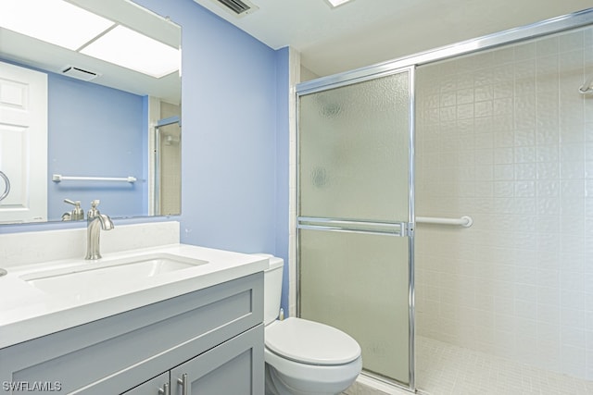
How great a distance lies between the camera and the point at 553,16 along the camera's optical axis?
1.77m

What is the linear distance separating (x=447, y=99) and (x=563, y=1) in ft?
2.69

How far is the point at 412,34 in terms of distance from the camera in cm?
200

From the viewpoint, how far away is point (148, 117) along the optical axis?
1449 mm

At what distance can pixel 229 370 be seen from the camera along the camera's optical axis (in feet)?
3.28

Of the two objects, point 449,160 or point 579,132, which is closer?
point 579,132

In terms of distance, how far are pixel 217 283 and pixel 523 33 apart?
1670 millimetres

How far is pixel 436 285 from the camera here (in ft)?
7.87

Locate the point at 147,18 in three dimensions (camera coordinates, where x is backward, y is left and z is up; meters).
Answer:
(-1.43, 0.68, 0.83)

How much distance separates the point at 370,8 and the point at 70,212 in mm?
1769

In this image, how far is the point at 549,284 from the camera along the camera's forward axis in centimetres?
198

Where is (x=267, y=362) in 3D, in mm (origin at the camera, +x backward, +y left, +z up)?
(-1449, 136, -768)

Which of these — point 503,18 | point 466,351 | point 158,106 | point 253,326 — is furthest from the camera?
point 466,351

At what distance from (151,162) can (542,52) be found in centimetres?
246

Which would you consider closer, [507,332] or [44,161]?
[44,161]

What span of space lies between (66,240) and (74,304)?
2.04ft

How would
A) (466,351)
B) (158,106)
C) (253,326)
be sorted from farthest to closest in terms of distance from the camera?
(466,351) > (158,106) > (253,326)

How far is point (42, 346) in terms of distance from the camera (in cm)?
61

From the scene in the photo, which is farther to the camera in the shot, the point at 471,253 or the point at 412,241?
the point at 471,253

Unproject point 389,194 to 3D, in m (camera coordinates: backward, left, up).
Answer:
(-1.75, -0.52, 0.02)

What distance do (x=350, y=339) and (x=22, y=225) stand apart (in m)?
1.42

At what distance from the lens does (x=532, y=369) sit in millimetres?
1984

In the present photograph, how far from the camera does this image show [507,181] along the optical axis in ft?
6.93
